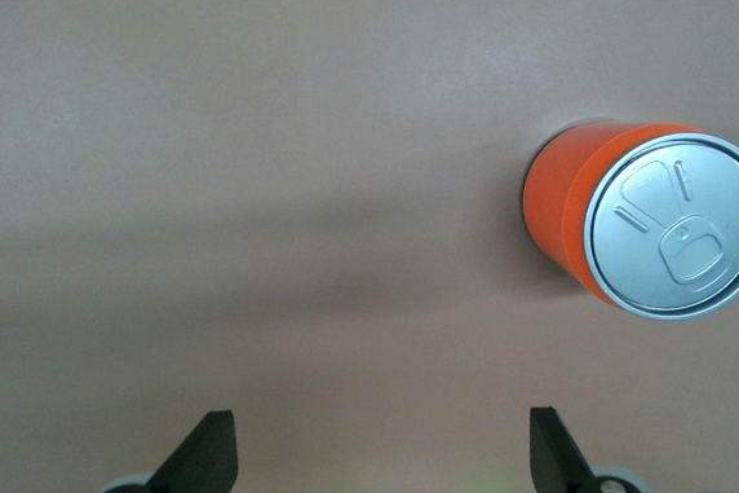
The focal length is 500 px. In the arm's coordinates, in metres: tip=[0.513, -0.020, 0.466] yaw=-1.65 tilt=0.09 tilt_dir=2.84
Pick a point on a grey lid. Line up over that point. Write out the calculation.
Grey lid: at (678, 218)
Where the gripper would land: (410, 208)
Error right in the picture ≈ 0.236 m
Error up in the picture ≈ 0.016 m
Picture right, in the arm's axes = (cos(yaw), sin(yaw)) = (cos(-1.65), sin(-1.65)) = (-0.079, -0.997)
Picture up, in the arm's axes = (-sin(yaw), cos(yaw)) = (0.997, -0.079)
Move = error right * picture right + error up * picture up = 0.236 * (-0.079, -0.997) + 0.016 * (0.997, -0.079) = (-0.003, -0.237) m
New position = tip + move = (0.513, -0.020) + (-0.003, -0.237) = (0.510, -0.257) m
Distance to move = sqrt((-0.003)^2 + (-0.237)^2) = 0.237 m
Already lined up (within 0.02 m)? 0.237 >= 0.02, so no
